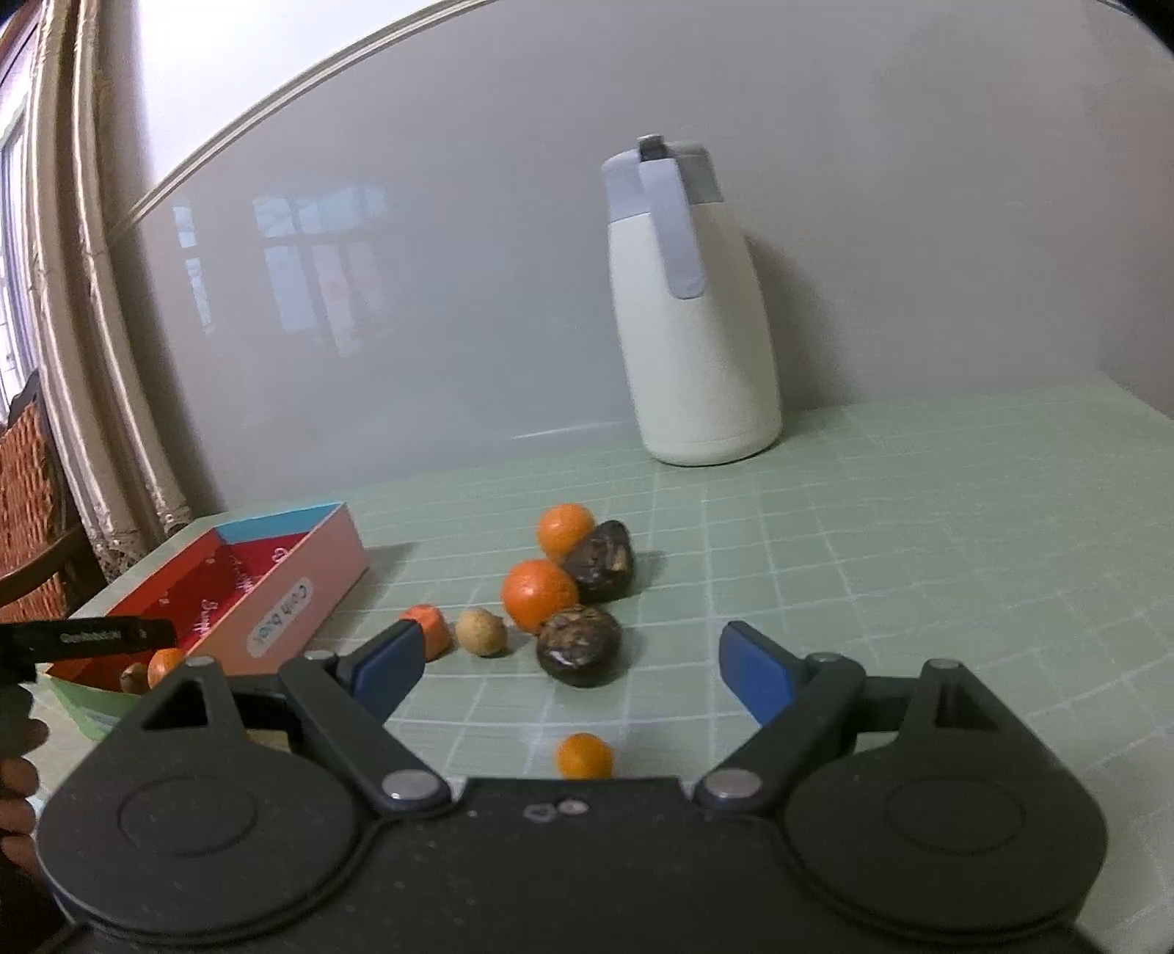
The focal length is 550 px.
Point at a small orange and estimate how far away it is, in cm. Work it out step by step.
Location: (564, 525)
Endpoints: (541, 548), (582, 506)
Size in pixels = √((582 - 541)² + (548 - 506)²) = 59 px
Physical size ≈ 3.7 cm
Distance from the camera = focal length · physical size / size in pixels = 550 · 3.7 / 59 = 34.5 cm
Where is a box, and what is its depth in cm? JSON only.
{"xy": [213, 601], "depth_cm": 40.9}
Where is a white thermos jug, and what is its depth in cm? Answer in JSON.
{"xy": [690, 316], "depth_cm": 38.9}
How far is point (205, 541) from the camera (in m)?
0.42
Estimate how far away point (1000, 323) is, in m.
0.43
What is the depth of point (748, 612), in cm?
26.2
